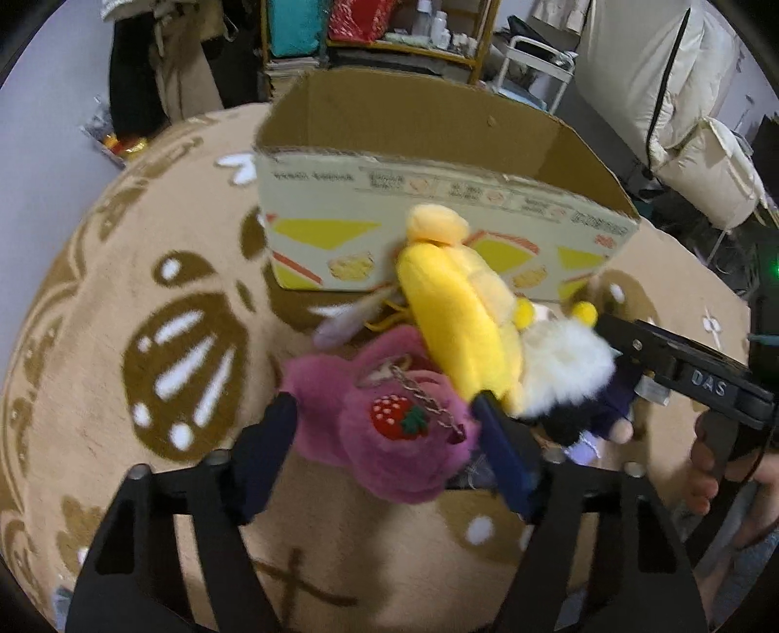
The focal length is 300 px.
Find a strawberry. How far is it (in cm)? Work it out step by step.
Position in the image: (396, 416)
Edges: (370, 417), (425, 416)
Apparent size = √((425 − 370)² + (417 − 416)²) = 55 px
True size ≈ 2.0 cm
Distance from the camera = focal length × true size ÷ apparent size = 300 × 2.0 ÷ 55 = 10.9 cm
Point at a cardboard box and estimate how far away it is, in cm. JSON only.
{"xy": [358, 146], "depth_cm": 24.4}
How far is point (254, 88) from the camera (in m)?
0.75
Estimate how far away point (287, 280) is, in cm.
19.3
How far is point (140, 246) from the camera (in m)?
0.20
